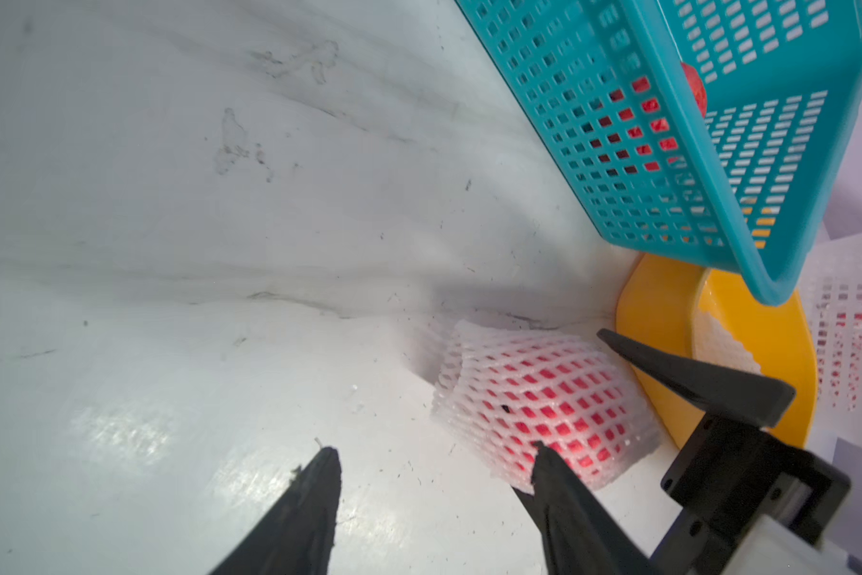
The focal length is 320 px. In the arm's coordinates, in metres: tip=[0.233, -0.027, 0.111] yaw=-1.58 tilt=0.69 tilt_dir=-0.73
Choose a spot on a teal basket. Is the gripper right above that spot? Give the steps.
Teal basket: at (709, 192)
Going straight down, the gripper lands at: (360, 386)
Gap right in the picture ≈ 0.135 m
Gap up in the picture ≈ 0.090 m
Picture right, in the arm's axes = (cos(yaw), sin(yaw)) = (cos(-1.58), sin(-1.58)) = (-0.009, -1.000)
Picture up, in the arm's axes = (-sin(yaw), cos(yaw)) = (1.000, -0.009)
Move = gap right · picture right + gap up · picture up = 0.135 · (-0.009, -1.000) + 0.090 · (1.000, -0.009) = (0.089, -0.136) m
New position = tip + move = (0.233, -0.027) + (0.089, -0.136) = (0.322, -0.163) m
Length of the move = √(0.089² + (-0.136)²) = 0.163 m
Lined up (within 0.02 m)? 0.163 ≥ 0.02, so no
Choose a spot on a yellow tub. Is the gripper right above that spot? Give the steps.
Yellow tub: at (671, 288)
Going straight down, the gripper lands at: (360, 386)
Gap right in the picture ≈ 0.212 m
Gap up in the picture ≈ 0.050 m
Picture right, in the arm's axes = (cos(yaw), sin(yaw)) = (cos(-1.58), sin(-1.58)) = (-0.009, -1.000)
Picture up, in the arm's axes = (-sin(yaw), cos(yaw)) = (1.000, -0.009)
Move = gap right · picture right + gap up · picture up = 0.212 · (-0.009, -1.000) + 0.050 · (1.000, -0.009) = (0.048, -0.212) m
New position = tip + move = (0.233, -0.027) + (0.048, -0.212) = (0.281, -0.239) m
Length of the move = √(0.048² + (-0.212)²) = 0.217 m
Lined up (within 0.02 m)? 0.217 ≥ 0.02, so no
